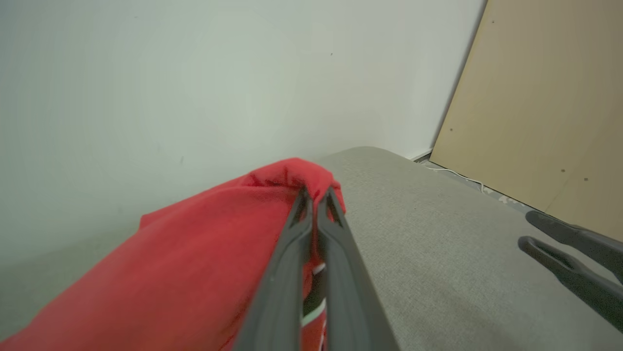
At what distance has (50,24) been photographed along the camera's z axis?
279mm

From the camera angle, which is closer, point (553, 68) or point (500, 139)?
point (553, 68)

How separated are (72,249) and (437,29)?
1113mm

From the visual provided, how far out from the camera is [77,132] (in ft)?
1.12

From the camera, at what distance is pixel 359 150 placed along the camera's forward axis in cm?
61.3

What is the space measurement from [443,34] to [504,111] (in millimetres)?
409

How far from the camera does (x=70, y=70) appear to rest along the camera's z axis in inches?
12.18

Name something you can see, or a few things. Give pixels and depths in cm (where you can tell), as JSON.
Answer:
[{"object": "tan board", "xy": [544, 107], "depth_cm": 84.3}, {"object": "red cloth", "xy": [204, 253]}]

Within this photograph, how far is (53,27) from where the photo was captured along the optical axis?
11.10 inches

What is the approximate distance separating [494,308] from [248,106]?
0.51 m

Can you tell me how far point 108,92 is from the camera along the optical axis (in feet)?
1.14

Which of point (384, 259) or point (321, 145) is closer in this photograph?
point (384, 259)

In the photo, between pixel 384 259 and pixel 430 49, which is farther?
pixel 430 49

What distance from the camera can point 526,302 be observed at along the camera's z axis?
0.867 feet

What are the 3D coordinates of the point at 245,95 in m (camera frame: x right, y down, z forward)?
(-0.131, -0.148, 0.491)

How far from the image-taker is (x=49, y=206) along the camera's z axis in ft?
1.15

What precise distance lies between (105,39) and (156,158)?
19.6 centimetres

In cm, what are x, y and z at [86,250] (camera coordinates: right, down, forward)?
(-25.3, 9.5, 26.1)
